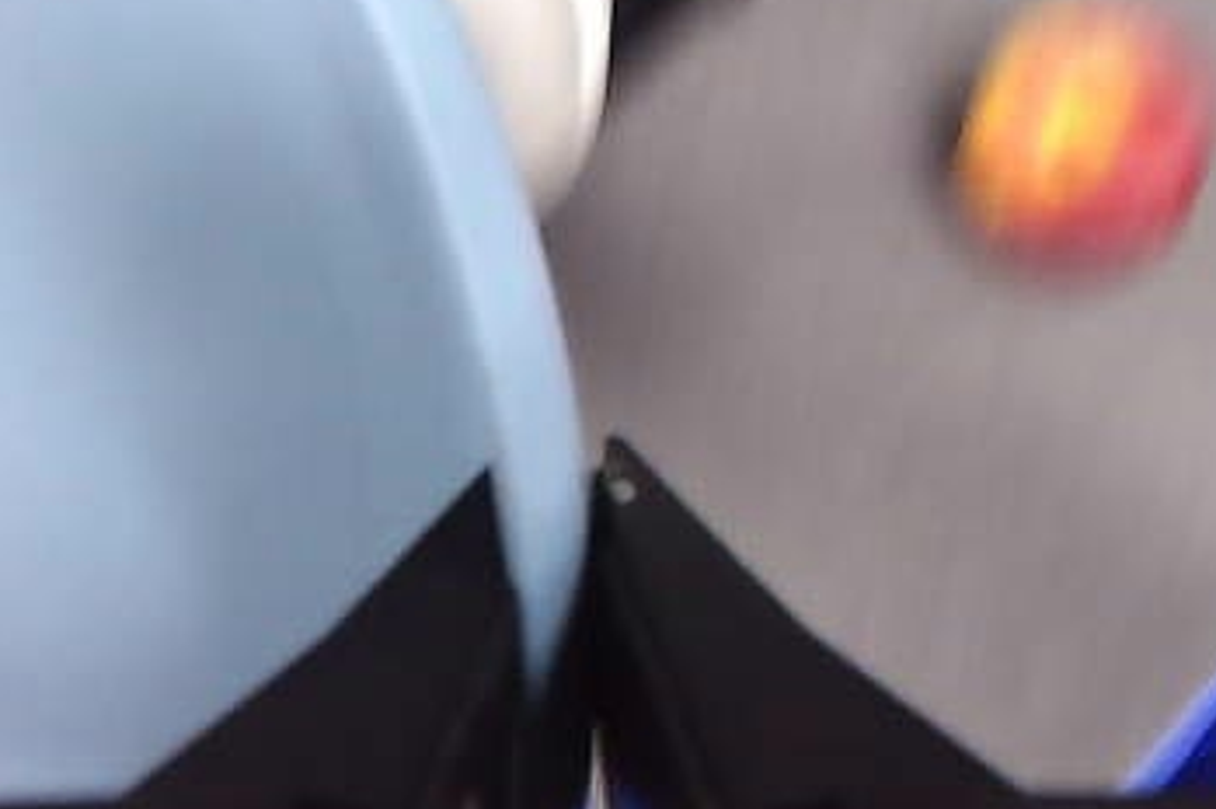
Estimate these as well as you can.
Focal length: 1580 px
Is the apple more than 100 mm in width? Write 1 for yes and 0 for no.
0
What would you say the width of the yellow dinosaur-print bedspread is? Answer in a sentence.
No yellow dinosaur-print bedspread in view, so I can't say.
